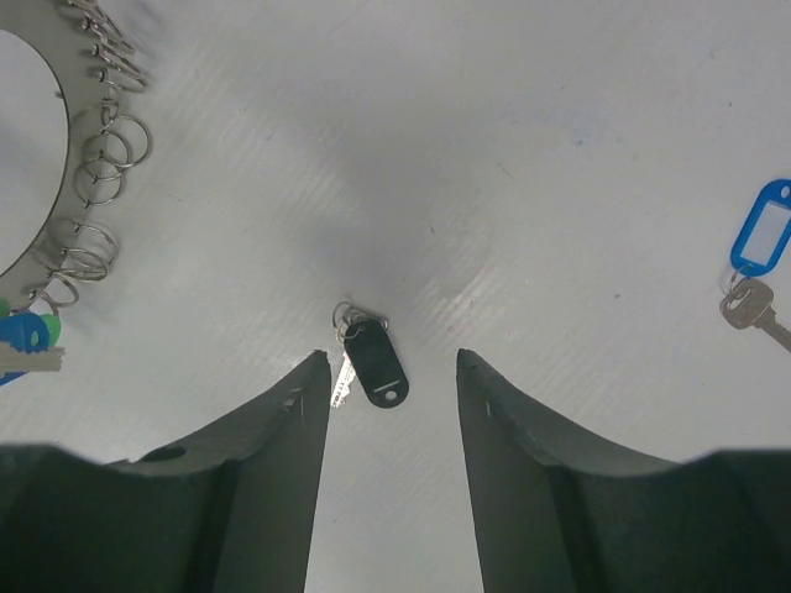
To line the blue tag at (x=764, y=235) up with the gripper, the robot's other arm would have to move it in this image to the left.
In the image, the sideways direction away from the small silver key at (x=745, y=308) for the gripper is left.
